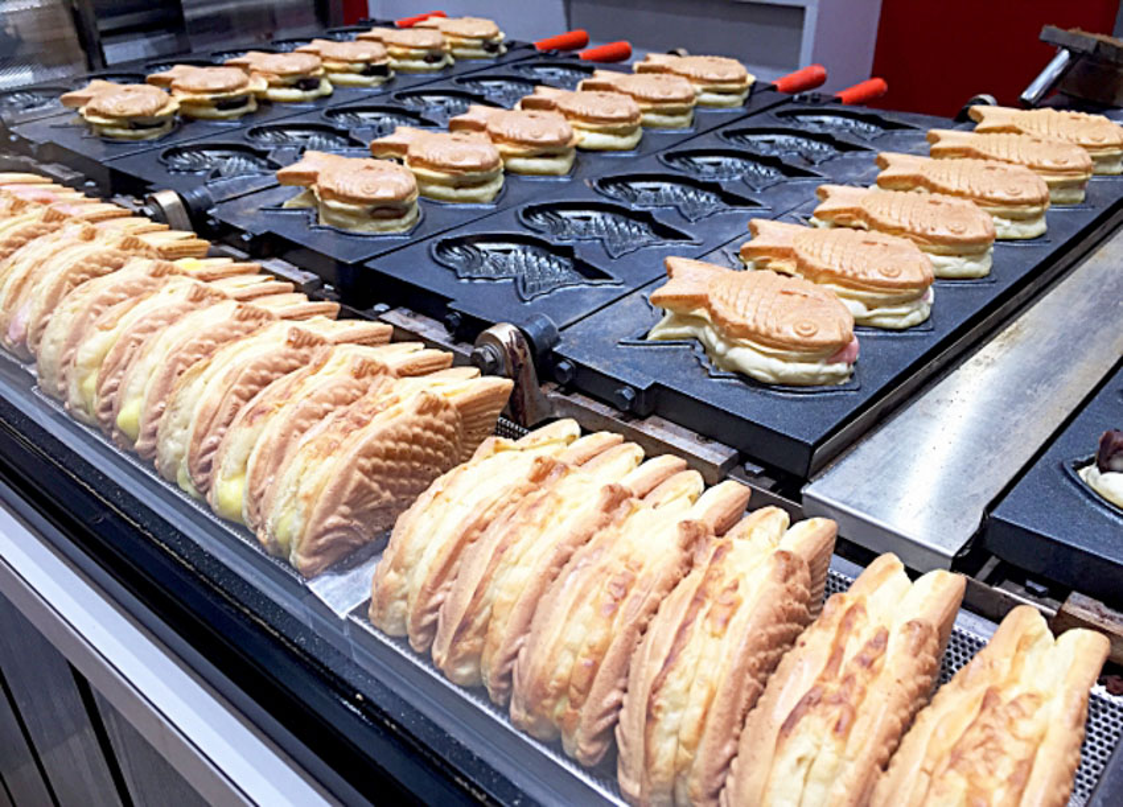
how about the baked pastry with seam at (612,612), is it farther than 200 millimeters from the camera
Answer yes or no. yes
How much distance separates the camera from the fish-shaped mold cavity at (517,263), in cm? It's roughly 100.3 centimeters from the lens.
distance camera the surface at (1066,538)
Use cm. Looks like 68.6 centimeters.
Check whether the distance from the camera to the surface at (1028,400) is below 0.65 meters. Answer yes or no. no
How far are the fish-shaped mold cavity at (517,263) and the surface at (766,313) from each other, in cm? Roughly 23.3 centimeters in a straight line.
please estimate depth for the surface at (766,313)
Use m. 0.840 meters or so.
